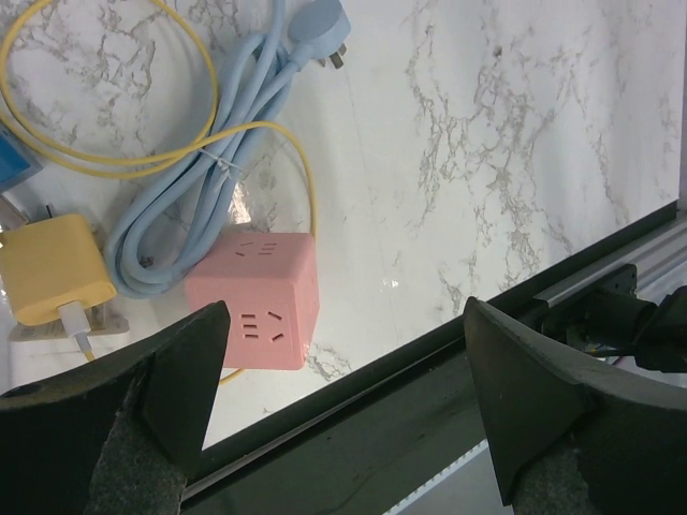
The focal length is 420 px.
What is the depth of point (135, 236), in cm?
23.2
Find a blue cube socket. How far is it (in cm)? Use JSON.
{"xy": [19, 165], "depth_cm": 17.2}
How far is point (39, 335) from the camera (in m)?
0.212
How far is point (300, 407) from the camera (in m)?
0.333
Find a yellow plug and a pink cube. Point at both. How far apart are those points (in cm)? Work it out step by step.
Yellow plug: pixel (54, 268), depth ≈ 20.2 cm
Pink cube: pixel (263, 273), depth ≈ 21.4 cm
Gap across the image ≈ 9.9 cm
Depth gap = 21.4 - 20.2 = 1.2 cm
Distance = √(gap across the image² + depth gap²) = √(9.9² + 1.2²) = 10.0 cm
